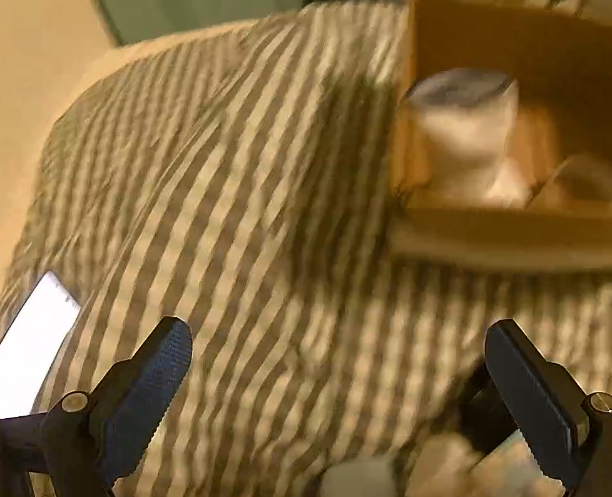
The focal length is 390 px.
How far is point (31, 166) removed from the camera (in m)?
0.52

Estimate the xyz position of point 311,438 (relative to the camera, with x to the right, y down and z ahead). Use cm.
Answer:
(0.2, 12.9, 24.0)

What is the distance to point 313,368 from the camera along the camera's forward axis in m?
0.26

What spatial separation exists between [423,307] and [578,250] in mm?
115

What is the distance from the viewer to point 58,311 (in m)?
0.27

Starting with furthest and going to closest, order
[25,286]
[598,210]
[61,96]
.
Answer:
[61,96], [25,286], [598,210]

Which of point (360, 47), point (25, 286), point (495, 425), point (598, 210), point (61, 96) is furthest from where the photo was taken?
point (61, 96)

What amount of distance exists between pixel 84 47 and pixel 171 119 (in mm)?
462

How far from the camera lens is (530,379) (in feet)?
0.25

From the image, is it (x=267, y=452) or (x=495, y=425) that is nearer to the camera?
(x=495, y=425)

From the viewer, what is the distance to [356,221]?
29.7 centimetres

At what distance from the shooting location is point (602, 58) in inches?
9.22

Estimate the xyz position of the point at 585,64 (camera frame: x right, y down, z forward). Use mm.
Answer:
(247, -160, 247)

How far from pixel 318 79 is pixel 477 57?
0.469 feet

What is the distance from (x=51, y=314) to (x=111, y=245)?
0.08 m

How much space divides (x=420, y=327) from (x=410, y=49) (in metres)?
0.19

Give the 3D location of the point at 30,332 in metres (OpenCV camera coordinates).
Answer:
(-0.232, 0.075, 0.260)

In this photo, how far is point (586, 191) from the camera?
262 millimetres

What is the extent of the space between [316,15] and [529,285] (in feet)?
1.19

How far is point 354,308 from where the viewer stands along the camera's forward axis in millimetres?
272

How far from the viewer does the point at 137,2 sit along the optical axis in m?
0.73

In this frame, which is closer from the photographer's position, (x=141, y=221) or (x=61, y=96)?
(x=141, y=221)

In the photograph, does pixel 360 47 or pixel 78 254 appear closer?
pixel 78 254
